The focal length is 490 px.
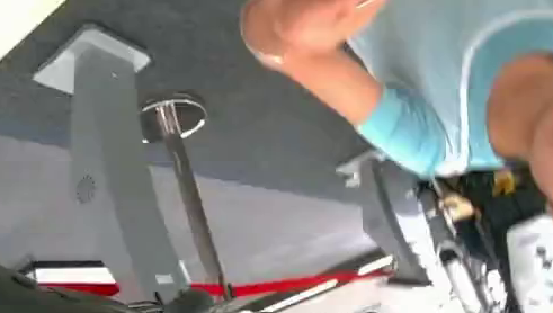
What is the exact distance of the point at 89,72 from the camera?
1.673 m

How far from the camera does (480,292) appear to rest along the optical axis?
174.9 cm

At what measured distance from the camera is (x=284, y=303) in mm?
7826

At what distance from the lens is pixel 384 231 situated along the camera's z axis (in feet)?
11.070

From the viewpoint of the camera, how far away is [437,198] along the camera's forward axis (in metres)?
1.970

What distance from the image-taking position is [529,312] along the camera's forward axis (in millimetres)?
1585
